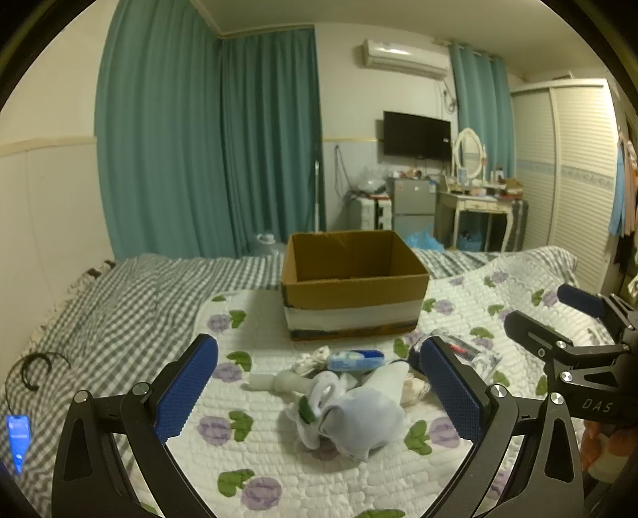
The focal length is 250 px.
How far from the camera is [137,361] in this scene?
282 mm

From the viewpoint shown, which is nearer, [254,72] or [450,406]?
[450,406]

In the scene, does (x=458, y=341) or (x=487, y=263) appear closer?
(x=458, y=341)

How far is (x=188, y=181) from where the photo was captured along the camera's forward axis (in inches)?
54.39

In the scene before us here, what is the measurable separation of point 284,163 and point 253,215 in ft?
1.888

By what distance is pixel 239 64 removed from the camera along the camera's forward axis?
5.425ft

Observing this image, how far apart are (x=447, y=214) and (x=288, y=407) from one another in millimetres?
2273

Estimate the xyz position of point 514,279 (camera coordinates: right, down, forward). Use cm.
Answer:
(45.2, 2.7, 42.8)

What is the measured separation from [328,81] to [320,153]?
2.414ft

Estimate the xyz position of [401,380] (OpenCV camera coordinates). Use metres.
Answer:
(0.097, 0.129, 0.249)

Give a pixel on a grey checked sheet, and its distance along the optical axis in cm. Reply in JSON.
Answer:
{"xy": [132, 295], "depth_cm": 41.0}

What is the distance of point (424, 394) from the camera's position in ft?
0.820

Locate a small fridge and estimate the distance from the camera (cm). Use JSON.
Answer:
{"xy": [413, 203], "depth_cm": 185.5}

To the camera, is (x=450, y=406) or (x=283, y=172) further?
(x=283, y=172)

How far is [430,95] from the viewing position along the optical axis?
1.796m

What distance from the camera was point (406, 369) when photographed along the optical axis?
0.262 metres

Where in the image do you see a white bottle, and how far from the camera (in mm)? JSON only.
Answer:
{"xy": [279, 383], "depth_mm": 286}

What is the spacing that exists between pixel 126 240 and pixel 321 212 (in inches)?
67.98

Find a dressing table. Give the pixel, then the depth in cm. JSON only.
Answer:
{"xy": [479, 207], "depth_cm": 181.1}

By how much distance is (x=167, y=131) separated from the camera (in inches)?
40.79

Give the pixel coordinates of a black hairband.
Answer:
(36, 369)

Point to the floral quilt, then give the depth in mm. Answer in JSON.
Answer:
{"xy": [279, 470], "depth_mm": 193}

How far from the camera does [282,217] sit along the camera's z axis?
7.531ft
